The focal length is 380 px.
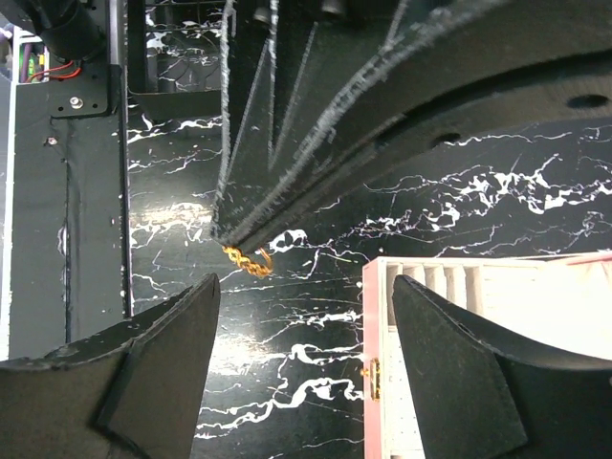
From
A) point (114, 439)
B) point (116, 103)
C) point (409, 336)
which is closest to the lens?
point (114, 439)

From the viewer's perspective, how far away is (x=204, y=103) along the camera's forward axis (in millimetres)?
447

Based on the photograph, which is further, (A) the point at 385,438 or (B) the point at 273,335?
(B) the point at 273,335

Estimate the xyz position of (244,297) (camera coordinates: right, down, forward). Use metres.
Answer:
(-0.074, 0.073, 0.424)

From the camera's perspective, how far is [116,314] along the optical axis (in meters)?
0.41

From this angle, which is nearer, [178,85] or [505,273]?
[505,273]

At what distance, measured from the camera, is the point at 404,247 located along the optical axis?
448 mm

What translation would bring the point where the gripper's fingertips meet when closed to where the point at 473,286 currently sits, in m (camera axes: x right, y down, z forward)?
(0.167, 0.034, 0.227)

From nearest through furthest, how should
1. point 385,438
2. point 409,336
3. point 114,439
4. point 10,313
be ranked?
point 114,439
point 409,336
point 385,438
point 10,313

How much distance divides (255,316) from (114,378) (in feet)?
1.18

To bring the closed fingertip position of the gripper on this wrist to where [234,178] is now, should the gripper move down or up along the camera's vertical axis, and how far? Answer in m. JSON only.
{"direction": "up", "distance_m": 0.038}

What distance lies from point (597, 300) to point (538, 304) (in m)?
0.05

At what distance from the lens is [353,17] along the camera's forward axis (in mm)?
94

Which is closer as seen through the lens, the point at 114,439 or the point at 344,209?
the point at 114,439

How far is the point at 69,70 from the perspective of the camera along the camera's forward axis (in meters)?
0.46

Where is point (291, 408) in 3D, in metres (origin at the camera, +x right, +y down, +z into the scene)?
(-0.020, 0.189, 0.402)

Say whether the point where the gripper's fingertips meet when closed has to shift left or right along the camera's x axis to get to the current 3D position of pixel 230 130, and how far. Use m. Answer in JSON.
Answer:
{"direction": "left", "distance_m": 0.025}

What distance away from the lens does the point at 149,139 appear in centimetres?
45.6

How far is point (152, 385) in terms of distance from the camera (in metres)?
0.09

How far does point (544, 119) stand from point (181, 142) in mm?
434

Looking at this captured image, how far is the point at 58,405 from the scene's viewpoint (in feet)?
0.17

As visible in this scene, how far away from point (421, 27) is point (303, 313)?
38.0cm

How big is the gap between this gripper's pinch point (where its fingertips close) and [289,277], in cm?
28.5

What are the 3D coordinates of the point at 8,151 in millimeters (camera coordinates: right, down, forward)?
(-359, -98, 441)

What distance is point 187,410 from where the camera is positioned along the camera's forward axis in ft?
0.36

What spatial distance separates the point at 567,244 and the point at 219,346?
17.25 inches
